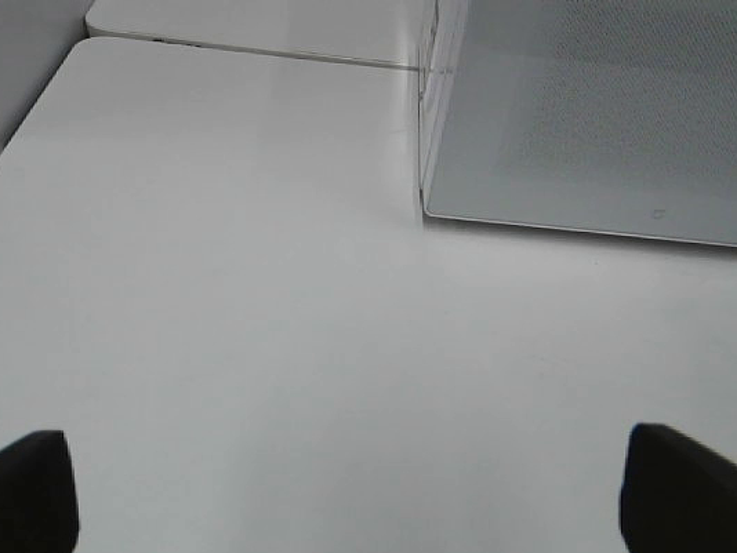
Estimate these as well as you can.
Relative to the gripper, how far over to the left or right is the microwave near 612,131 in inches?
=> 7.0 in right
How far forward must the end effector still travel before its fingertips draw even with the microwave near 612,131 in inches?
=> 14.2 in
